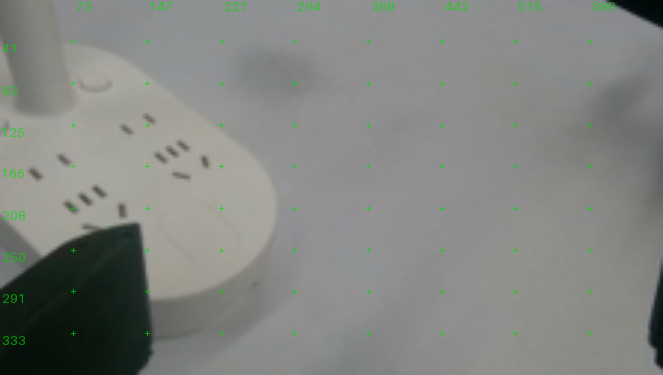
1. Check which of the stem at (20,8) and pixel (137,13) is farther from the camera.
pixel (137,13)
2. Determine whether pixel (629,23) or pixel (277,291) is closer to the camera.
pixel (277,291)
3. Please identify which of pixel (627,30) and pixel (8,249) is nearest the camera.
pixel (8,249)
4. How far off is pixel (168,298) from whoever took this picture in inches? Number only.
7.7
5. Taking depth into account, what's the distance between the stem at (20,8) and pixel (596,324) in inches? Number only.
11.6
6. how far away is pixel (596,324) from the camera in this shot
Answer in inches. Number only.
10.3
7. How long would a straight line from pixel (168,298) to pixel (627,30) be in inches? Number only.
20.0
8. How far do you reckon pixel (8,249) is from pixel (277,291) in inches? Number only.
4.6
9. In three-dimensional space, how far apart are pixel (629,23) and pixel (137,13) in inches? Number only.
18.1
